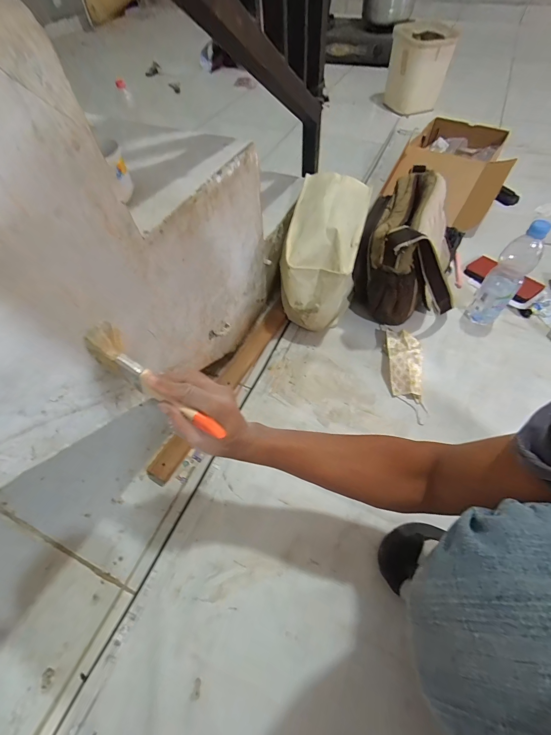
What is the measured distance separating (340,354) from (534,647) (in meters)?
0.620

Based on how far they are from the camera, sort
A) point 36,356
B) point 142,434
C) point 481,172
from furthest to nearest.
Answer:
point 481,172
point 142,434
point 36,356

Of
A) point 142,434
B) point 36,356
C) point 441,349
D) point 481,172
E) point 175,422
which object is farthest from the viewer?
point 481,172

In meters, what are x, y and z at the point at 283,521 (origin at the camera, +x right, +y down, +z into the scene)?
(0.014, 0.262, 0.552)

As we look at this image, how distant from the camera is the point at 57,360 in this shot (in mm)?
321

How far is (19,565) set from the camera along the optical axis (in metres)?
0.531

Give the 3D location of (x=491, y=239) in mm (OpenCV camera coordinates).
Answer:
(625, -370, 932)

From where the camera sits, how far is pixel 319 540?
53.4cm

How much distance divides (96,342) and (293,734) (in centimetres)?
54.4

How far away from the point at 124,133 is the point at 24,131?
1.433ft

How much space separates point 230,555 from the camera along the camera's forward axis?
52.8 cm

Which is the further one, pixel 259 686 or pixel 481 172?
pixel 481 172

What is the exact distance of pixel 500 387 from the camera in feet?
2.169

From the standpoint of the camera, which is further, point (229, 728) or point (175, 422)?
point (229, 728)

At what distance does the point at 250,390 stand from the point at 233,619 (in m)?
0.391

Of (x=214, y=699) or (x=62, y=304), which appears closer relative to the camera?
(x=62, y=304)

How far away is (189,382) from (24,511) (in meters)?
0.473

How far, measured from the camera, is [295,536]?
539 millimetres

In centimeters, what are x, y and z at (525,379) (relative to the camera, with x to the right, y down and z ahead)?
(52.0, 2.4, 67.2)

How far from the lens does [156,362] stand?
0.470m

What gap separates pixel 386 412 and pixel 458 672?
52.5 centimetres

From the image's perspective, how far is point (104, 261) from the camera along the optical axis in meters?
0.333

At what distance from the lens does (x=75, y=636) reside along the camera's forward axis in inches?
18.93
